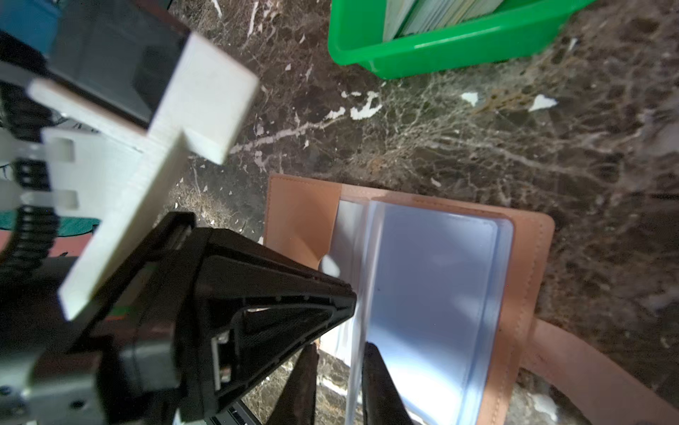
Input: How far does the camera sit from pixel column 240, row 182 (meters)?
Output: Around 0.217 meters.
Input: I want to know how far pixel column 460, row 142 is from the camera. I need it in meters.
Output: Roughly 0.118 meters from the viewpoint.
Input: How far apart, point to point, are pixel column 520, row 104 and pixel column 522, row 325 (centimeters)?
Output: Best guess: 9.0 centimeters.
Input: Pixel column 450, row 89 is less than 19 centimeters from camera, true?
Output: yep
